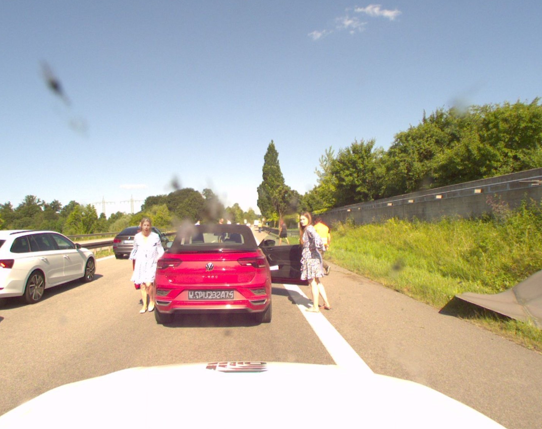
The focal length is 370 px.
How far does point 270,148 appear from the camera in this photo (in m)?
63.6

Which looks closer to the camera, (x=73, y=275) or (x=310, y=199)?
(x=73, y=275)

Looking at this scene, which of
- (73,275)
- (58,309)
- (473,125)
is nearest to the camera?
(58,309)

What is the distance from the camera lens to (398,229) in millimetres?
17542

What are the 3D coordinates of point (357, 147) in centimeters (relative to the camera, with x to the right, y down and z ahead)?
(640, -504, 2919)

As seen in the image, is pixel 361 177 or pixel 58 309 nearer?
pixel 58 309

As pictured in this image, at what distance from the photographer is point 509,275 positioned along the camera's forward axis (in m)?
9.35

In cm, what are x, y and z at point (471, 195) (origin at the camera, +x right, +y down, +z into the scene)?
(724, -67, 1448)

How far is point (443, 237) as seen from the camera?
13.2 m

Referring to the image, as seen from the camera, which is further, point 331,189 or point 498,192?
point 331,189

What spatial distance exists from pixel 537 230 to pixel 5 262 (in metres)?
12.2

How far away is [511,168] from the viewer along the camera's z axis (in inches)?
583

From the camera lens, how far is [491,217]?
13.4m

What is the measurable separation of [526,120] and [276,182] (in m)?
48.8

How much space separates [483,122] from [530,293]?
1046 centimetres

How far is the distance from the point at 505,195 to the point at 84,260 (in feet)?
42.5

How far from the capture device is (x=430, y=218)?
17.3m

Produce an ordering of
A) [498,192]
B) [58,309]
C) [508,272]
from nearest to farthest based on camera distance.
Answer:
[58,309] → [508,272] → [498,192]

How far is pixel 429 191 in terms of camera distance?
685 inches

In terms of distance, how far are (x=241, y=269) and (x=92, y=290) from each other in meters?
5.13

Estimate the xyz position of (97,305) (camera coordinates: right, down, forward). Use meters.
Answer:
(-3.38, 1.74, 6.82)

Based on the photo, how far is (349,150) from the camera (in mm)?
28873

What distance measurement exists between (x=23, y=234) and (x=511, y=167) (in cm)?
1600
